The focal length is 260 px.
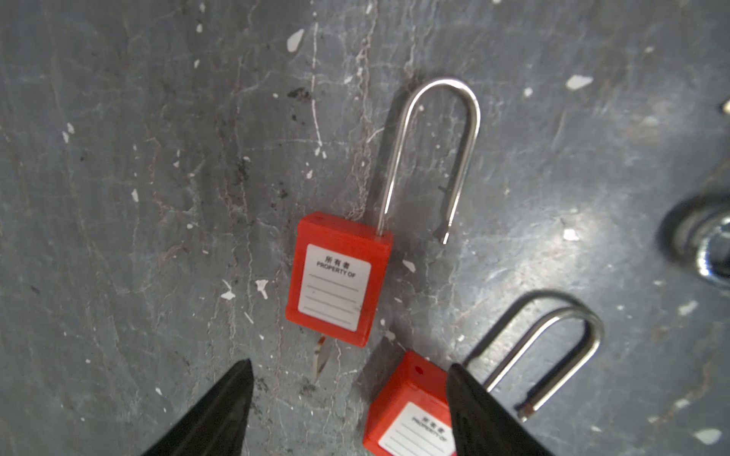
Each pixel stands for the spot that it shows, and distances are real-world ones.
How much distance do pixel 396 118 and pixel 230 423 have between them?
0.110 m

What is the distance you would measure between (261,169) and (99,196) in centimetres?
11.4

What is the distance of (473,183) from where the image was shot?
102mm

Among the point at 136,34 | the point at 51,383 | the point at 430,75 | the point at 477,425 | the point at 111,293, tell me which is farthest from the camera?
the point at 51,383

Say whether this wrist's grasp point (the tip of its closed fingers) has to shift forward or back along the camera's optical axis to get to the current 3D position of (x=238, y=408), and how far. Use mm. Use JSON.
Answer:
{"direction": "back", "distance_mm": 21}

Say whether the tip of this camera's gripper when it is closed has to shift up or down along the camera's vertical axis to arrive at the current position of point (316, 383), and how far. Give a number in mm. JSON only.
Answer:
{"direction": "down", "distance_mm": 34}

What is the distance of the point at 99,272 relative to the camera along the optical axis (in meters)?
0.174

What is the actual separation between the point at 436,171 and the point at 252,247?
0.321ft

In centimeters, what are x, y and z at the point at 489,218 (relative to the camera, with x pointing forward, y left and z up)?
(10.4, -5.7, 0.4)

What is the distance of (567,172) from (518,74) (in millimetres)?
38

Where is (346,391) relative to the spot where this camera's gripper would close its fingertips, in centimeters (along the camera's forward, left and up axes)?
(5.0, 0.0, -3.6)

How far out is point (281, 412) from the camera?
162mm

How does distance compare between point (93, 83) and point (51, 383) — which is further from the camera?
point (51, 383)

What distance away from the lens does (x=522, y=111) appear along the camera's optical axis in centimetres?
9.2

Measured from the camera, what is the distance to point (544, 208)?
0.322 ft

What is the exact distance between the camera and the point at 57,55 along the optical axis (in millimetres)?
138

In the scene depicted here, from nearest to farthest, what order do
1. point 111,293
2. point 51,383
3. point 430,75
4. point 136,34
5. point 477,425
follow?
point 477,425, point 430,75, point 136,34, point 111,293, point 51,383

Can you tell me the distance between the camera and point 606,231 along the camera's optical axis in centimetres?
9.5

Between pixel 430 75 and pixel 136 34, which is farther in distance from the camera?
pixel 136 34

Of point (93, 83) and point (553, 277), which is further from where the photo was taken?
point (93, 83)

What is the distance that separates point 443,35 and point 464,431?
127mm

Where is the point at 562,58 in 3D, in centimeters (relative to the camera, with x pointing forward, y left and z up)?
(8.6, -7.2, 5.3)

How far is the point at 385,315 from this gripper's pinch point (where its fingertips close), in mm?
39

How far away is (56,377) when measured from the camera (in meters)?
0.223

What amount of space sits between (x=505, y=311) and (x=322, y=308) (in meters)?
0.079

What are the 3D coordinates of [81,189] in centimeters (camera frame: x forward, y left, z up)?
(15.8, 16.5, 2.3)

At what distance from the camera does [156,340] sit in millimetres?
176
